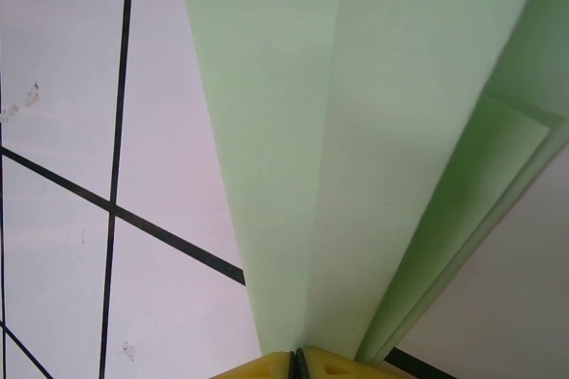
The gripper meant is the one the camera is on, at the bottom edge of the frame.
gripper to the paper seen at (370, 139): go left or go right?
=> Right, I think.
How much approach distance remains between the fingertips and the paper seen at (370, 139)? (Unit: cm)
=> Still 0.6 cm.
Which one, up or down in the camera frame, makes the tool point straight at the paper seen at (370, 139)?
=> In the picture, up.
